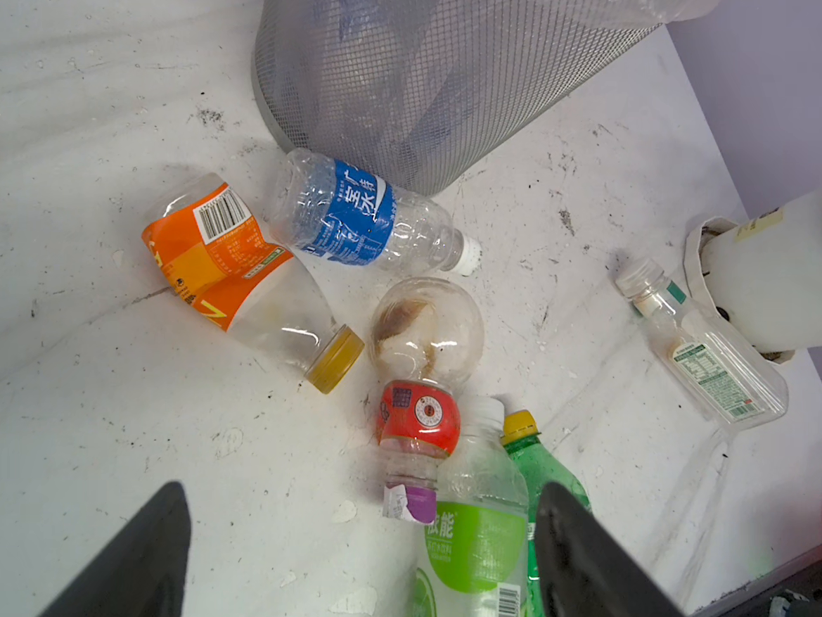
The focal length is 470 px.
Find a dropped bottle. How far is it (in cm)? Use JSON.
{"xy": [340, 214], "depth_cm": 30.7}
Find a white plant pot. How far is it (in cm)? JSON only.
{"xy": [795, 287], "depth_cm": 45.6}
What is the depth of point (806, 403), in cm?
54.2
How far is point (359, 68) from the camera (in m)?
0.277
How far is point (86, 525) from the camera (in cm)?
24.9
